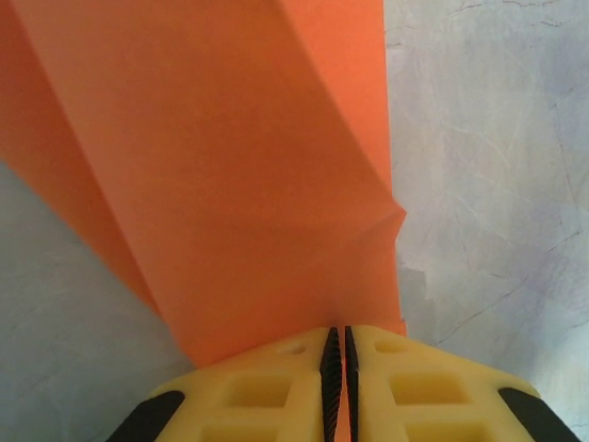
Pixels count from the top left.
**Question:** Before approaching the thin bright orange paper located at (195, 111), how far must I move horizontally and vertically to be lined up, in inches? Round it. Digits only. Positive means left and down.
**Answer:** 1, -2

